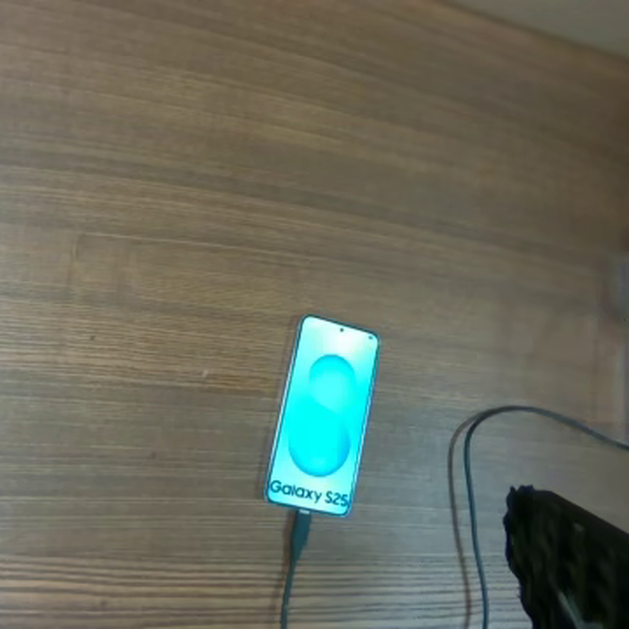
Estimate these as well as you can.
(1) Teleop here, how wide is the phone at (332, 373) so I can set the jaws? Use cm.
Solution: 7.0 cm
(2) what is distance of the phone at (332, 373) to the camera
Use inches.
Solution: 17.6 in
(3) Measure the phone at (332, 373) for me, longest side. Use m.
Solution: 0.145 m
